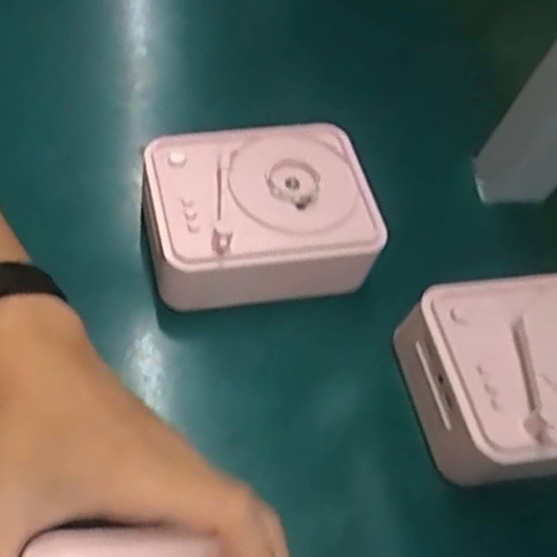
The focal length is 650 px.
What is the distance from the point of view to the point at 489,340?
1.157 ft

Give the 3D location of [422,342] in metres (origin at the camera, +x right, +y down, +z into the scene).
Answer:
(0.073, 0.035, 0.357)

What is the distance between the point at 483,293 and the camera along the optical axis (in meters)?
0.370

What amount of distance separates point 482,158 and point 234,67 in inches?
27.69

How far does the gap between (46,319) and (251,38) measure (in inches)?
33.07

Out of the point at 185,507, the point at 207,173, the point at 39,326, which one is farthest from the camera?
the point at 207,173

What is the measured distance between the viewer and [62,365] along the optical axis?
10.94 inches

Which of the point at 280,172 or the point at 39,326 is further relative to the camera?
the point at 280,172

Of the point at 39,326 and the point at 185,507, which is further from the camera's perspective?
the point at 39,326

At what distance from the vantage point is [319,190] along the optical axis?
15.13 inches

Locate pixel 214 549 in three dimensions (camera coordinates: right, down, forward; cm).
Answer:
(-2.7, 11.3, 26.0)

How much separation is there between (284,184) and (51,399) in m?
0.188

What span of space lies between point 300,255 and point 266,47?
2.500 ft

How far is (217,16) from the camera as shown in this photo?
1041mm

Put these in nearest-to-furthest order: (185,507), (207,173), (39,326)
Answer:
(185,507)
(39,326)
(207,173)

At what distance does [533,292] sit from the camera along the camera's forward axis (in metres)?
0.376

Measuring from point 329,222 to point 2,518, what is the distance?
23.1cm

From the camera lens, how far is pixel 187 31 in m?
1.089

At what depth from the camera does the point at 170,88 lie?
3.886 ft

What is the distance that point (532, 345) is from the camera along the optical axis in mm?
355

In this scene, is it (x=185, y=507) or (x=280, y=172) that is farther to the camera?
(x=280, y=172)

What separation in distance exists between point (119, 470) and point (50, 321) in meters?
0.087

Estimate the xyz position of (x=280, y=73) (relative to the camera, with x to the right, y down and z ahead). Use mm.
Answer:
(-4, -316, 1062)
